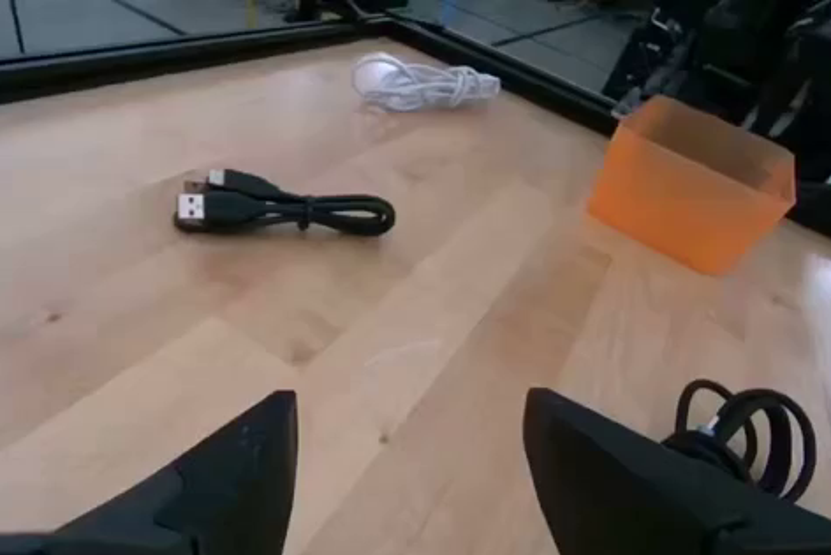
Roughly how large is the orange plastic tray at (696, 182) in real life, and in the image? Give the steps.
Actual size ≈ 11.8 cm
Edges: (611, 144), (773, 225)
Size in pixels = √((773 − 611)² + (225 − 144)²) = 181 px
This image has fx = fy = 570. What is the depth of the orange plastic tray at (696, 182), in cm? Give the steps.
Depth = focal length × actual size / size in pixels = 570 × 11.8 / 181 = 37.2 cm
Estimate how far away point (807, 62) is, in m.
0.787
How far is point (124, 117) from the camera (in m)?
0.368
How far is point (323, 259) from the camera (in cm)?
30.7
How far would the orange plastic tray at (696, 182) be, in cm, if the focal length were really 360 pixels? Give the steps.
Depth = focal length × actual size / size in pixels = 360 × 11.8 / 181 = 23.5 cm
